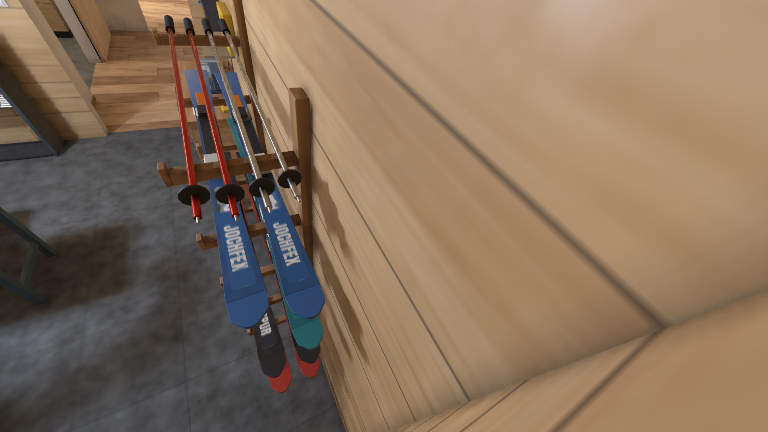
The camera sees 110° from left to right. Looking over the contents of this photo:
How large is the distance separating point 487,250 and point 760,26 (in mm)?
196

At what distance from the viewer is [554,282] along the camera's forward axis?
0.692ft

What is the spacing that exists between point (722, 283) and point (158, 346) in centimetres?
233.6

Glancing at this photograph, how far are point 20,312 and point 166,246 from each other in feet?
2.58

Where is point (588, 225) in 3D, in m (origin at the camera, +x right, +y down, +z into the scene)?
(0.135, 0.006, 0.179)

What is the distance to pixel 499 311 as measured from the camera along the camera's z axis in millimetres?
270

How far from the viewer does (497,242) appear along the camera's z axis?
0.25 metres

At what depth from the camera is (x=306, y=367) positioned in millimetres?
1342

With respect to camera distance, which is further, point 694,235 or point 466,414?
point 466,414

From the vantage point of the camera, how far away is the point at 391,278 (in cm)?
48.4

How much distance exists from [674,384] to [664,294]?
0.08 meters

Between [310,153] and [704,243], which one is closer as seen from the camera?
[704,243]

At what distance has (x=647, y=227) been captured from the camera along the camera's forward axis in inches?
6.02

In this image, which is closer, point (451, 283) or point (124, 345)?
point (451, 283)

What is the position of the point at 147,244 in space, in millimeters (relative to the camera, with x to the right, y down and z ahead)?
(-1826, 220, 2105)

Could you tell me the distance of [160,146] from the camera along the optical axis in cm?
282.0

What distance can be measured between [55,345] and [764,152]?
2.68 meters

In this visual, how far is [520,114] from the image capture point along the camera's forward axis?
201 mm

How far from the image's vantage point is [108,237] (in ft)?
6.84

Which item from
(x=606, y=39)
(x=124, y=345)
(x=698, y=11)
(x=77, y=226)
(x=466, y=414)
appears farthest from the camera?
(x=77, y=226)

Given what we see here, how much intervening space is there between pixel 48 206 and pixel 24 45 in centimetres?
125.4

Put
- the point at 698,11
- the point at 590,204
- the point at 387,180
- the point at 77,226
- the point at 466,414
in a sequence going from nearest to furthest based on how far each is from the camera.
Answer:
the point at 698,11
the point at 590,204
the point at 466,414
the point at 387,180
the point at 77,226

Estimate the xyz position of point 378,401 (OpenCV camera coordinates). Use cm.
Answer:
(-1.6, 53.3, 78.4)
